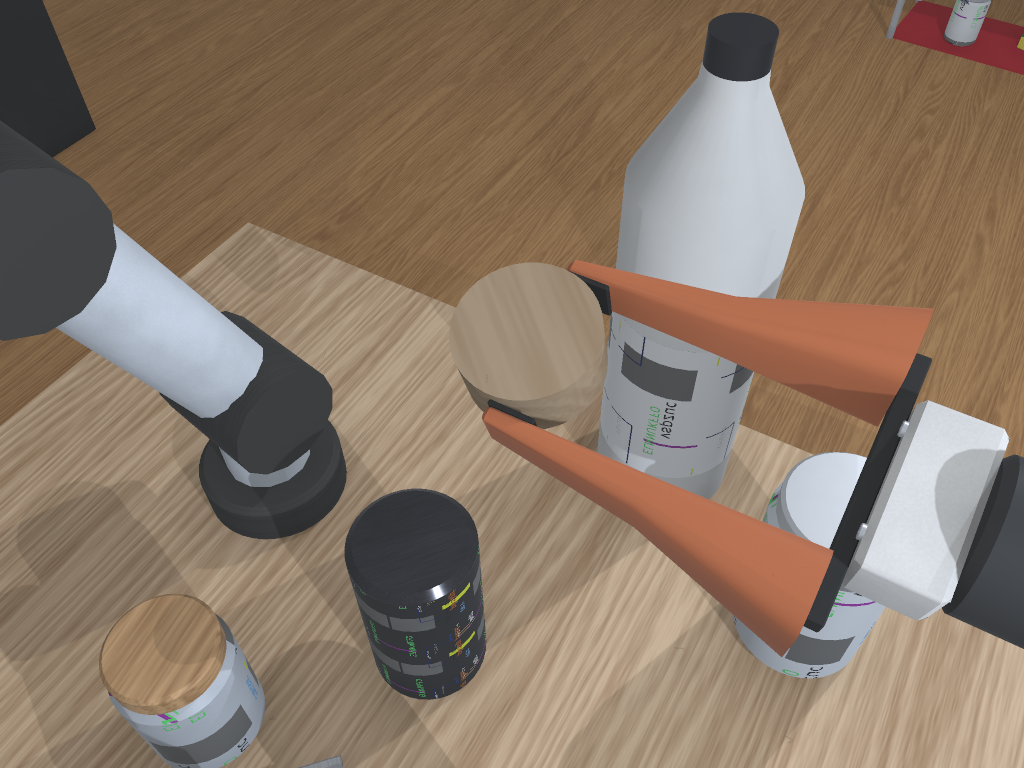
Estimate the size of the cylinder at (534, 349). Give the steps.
True size ~ 5.6 cm
Endpoints: (497, 270), (568, 420)
Apparent size = sqrt((568 - 497)**2 + (420 - 270)**2) = 166 px
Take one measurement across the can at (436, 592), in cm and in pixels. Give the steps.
True size ~ 6.2 cm
Endpoints: (356, 599), (481, 589)
Apparent size = sqrt((481 - 356)**2 + (599 - 589)**2) = 125 px
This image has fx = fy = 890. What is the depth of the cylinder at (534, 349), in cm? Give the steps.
Distance from the camera = focal length * true size / apparent size = 890 * 5.6 / 166 = 30.0 cm
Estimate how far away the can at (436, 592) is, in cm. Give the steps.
Distance from the camera = focal length * true size / apparent size = 890 * 6.2 / 125 = 44.1 cm
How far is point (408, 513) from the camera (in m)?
0.446
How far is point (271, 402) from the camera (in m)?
0.496
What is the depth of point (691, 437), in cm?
52.6
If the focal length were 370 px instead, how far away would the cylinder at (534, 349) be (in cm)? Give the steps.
Distance from the camera = focal length * true size / apparent size = 370 * 5.6 / 166 = 12.5 cm
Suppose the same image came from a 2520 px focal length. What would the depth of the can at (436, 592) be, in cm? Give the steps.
Distance from the camera = focal length * true size / apparent size = 2520 * 6.2 / 125 = 125.0 cm
